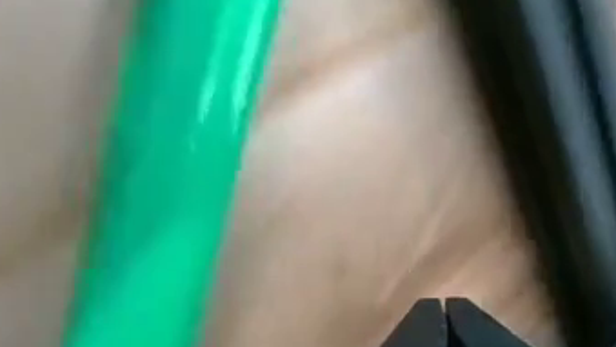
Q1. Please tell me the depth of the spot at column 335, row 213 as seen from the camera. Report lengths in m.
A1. 0.089 m

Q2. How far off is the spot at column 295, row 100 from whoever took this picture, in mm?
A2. 83 mm

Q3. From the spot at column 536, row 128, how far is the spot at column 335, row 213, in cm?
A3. 4.1 cm

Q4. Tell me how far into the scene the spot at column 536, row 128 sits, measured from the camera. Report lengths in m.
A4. 0.101 m

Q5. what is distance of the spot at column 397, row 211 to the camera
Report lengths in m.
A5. 0.094 m

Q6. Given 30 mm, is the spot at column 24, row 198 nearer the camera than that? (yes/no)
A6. no

